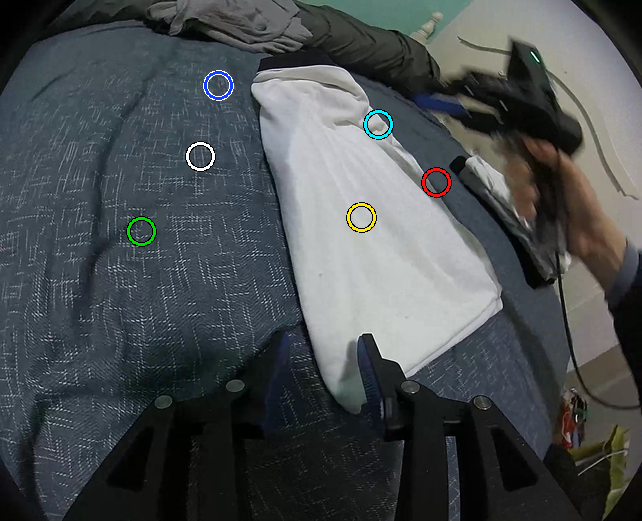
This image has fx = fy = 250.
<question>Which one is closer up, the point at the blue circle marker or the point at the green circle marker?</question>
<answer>The point at the green circle marker.</answer>
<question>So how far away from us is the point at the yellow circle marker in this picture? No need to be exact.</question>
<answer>Around 7 inches.</answer>
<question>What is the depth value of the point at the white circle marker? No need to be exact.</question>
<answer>Around 6 inches.</answer>
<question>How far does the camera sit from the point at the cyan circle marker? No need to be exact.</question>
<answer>Around 11 inches.</answer>
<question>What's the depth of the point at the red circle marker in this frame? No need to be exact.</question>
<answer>Around 16 inches.</answer>
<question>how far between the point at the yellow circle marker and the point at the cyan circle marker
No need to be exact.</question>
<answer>Around 7 inches.</answer>
